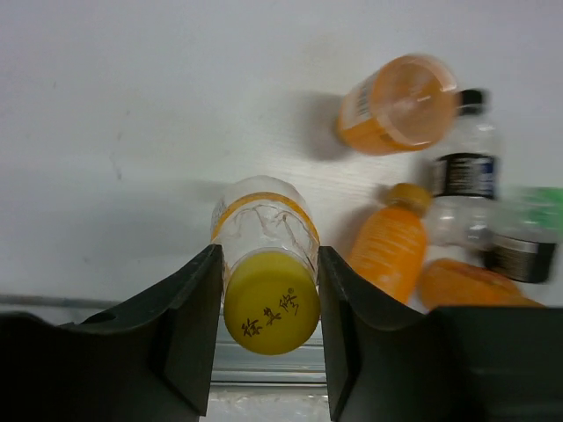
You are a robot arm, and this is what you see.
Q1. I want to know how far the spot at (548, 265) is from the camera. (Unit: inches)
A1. Its depth is about 12 inches.

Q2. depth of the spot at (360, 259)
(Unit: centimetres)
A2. The camera is 29 centimetres from the spot at (360, 259).

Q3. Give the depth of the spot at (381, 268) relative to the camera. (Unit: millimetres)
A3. Estimated at 281 millimetres.

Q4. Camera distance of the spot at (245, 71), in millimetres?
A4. The spot at (245, 71) sits about 312 millimetres away.

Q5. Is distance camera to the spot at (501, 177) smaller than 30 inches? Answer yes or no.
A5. yes

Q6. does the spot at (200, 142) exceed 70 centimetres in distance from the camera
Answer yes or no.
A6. no

